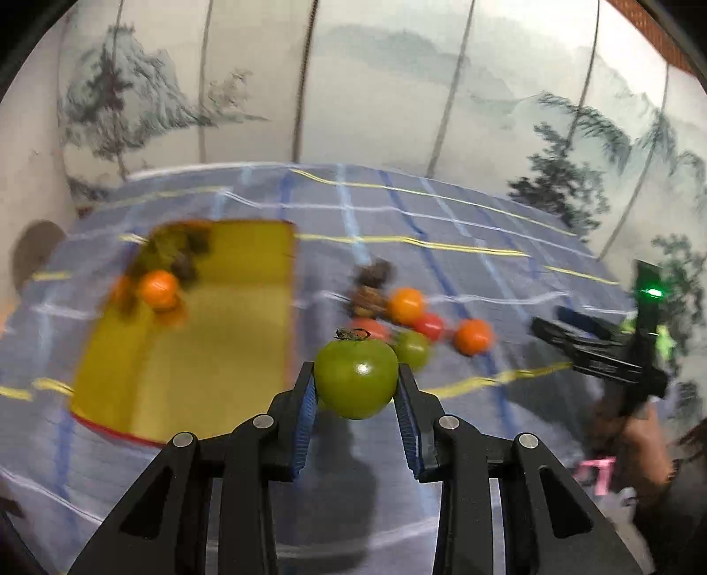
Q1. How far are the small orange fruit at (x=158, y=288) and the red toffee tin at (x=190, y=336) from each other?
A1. The distance of the small orange fruit at (x=158, y=288) from the red toffee tin at (x=190, y=336) is about 5.8 centimeters.

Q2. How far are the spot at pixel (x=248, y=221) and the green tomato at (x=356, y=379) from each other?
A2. The distance of the spot at pixel (x=248, y=221) from the green tomato at (x=356, y=379) is about 23.7 centimeters.

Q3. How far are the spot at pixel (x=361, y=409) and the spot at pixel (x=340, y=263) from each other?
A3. The distance of the spot at pixel (x=361, y=409) from the spot at pixel (x=340, y=263) is about 23.0 centimeters.

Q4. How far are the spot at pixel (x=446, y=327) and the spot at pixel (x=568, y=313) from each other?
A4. The distance of the spot at pixel (x=446, y=327) from the spot at pixel (x=568, y=313) is about 16.4 centimeters.

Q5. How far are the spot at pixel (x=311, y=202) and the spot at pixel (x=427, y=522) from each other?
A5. The distance of the spot at pixel (x=311, y=202) from the spot at pixel (x=427, y=522) is about 44.2 centimeters.

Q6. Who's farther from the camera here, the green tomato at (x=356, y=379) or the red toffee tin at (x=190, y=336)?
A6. Between the green tomato at (x=356, y=379) and the red toffee tin at (x=190, y=336), the more distant from the lens is the red toffee tin.

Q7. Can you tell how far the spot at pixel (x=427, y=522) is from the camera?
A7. The picture puts the spot at pixel (x=427, y=522) at a depth of 13.7 centimeters.

